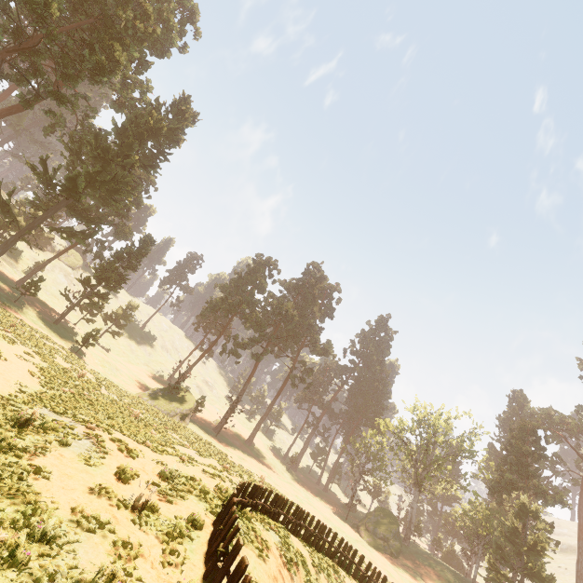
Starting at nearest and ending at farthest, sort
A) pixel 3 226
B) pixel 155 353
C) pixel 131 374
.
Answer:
pixel 3 226, pixel 131 374, pixel 155 353

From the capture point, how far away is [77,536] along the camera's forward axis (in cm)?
651

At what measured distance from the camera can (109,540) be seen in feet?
22.7

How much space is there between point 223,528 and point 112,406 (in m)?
16.8

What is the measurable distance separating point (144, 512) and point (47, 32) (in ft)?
114

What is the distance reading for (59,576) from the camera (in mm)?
5308

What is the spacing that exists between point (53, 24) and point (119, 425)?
116 ft

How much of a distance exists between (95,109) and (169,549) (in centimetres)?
4578

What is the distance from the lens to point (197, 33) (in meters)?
44.1

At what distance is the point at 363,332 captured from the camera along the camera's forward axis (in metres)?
75.0

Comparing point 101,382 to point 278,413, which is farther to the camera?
point 278,413

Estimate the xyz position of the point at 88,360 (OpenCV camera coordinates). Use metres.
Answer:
(-24.07, 8.29, 35.41)

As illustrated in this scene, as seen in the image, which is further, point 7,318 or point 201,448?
point 201,448

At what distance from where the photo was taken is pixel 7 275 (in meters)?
40.0

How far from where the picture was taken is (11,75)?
27954 mm

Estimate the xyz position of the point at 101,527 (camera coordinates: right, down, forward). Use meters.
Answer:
(-4.56, 5.69, 7.15)

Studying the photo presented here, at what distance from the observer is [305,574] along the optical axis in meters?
13.3

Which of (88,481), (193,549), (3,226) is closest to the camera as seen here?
(193,549)

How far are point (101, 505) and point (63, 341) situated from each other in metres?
33.4

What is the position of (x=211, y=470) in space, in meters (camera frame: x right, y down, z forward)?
(-4.03, 9.10, 15.06)

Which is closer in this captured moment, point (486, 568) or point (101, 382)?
point (101, 382)

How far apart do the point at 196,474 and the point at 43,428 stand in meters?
6.12

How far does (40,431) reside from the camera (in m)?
10.2
